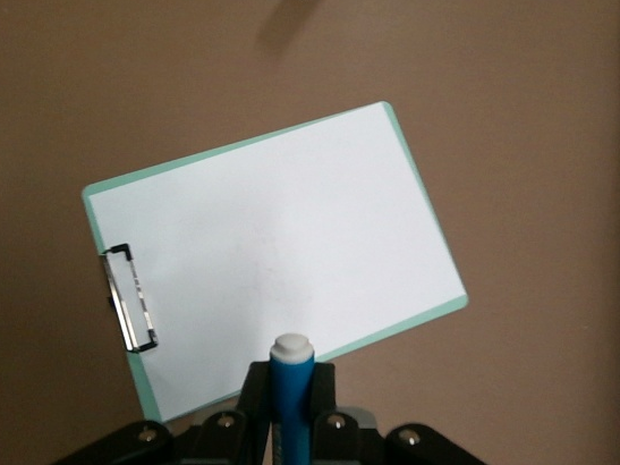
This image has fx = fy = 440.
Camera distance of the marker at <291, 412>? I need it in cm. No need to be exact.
15
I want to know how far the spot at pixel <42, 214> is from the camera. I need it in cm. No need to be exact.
40
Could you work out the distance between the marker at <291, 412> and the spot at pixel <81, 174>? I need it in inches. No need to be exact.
14
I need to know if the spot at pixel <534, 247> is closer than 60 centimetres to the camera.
Yes.
